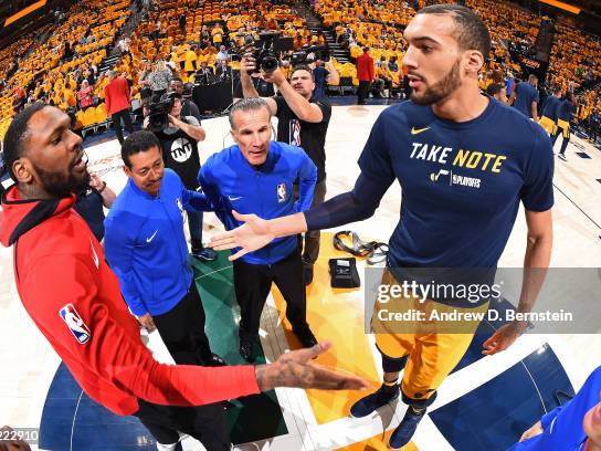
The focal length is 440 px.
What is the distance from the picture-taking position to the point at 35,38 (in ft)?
60.6

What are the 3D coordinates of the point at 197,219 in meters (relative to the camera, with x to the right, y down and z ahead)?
(-1.03, -0.06, 4.41)

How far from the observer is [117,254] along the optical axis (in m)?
2.43

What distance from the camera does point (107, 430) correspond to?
294cm

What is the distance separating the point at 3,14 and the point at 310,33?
14.8 m

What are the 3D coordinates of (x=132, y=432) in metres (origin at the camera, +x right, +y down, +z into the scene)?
(-1.11, 1.36, 2.92)

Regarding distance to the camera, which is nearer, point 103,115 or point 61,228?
point 61,228

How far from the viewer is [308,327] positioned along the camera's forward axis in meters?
3.45

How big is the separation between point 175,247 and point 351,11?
1580 centimetres

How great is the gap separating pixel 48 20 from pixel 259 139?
22895mm

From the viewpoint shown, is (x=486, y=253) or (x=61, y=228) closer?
(x=61, y=228)

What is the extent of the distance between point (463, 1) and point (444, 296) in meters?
21.7

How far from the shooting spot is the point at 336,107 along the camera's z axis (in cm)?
948

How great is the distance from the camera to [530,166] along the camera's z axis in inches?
66.1

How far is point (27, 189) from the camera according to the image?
4.98 ft

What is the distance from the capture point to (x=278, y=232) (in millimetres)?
1951

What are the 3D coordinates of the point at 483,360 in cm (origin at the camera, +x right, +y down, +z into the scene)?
(142, 105, 341)

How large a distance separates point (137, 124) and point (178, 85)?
9.41ft

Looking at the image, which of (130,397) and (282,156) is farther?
(282,156)

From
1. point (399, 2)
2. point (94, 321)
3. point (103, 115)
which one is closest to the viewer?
point (94, 321)

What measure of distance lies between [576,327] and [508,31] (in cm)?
1703

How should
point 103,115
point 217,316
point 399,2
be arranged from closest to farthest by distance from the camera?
point 217,316, point 103,115, point 399,2

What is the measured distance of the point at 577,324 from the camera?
379 centimetres
